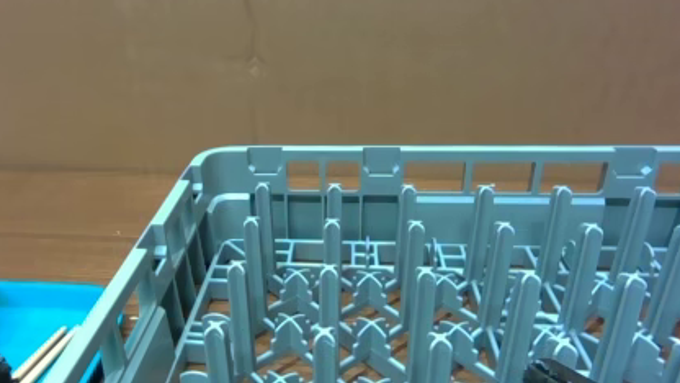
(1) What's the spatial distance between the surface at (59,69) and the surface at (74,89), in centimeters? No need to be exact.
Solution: 3
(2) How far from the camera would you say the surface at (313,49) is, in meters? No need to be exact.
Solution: 0.58
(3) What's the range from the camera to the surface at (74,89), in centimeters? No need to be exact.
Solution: 61
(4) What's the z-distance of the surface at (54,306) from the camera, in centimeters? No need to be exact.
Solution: 40
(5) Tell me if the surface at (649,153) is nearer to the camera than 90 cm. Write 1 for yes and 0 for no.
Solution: 1
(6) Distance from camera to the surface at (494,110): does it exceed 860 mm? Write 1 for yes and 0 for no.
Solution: 0
